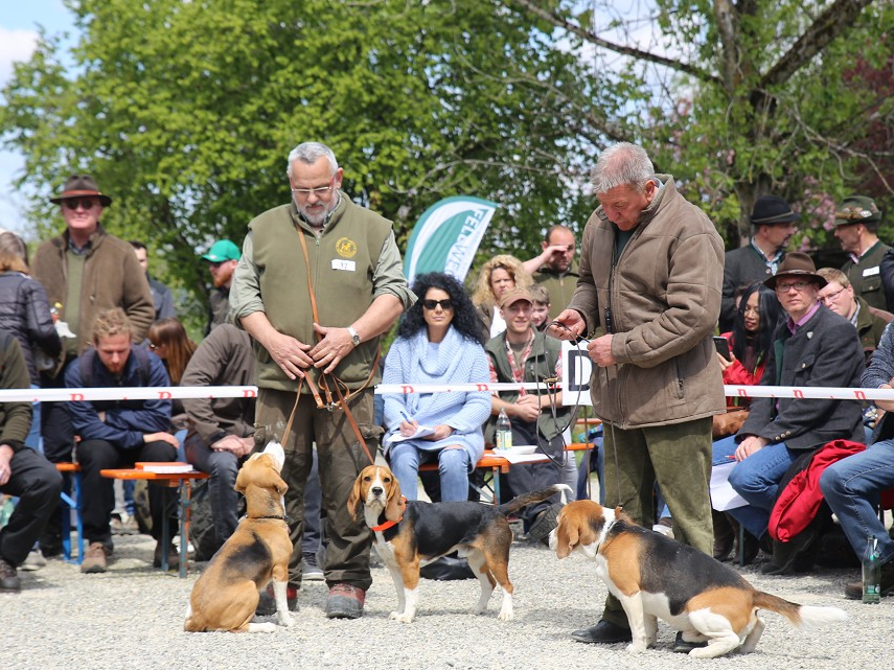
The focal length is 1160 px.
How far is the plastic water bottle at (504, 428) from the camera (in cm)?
893.0
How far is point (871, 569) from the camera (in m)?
6.188
